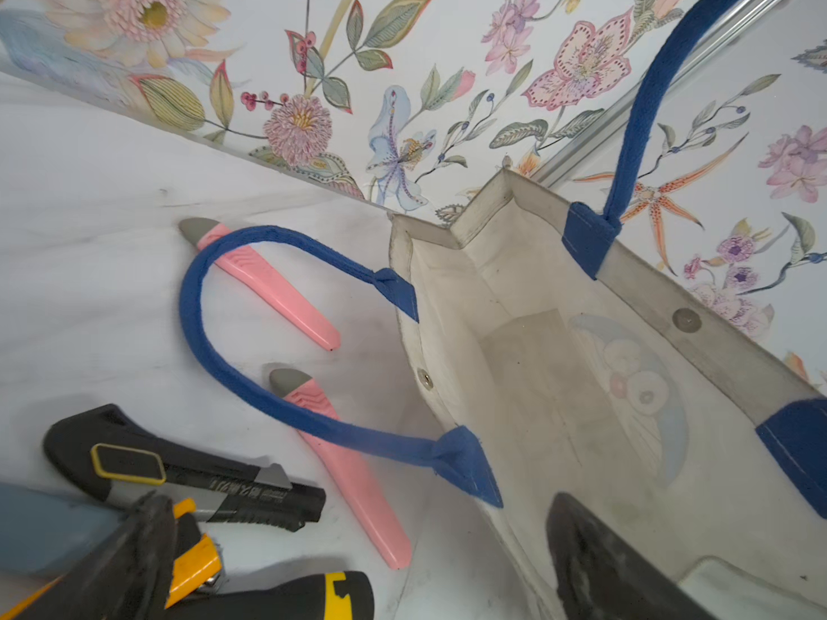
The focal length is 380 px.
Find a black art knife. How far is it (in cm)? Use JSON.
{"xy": [191, 476], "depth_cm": 20.0}
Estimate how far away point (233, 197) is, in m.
0.362
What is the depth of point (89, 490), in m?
0.172
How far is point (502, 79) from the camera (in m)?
0.523
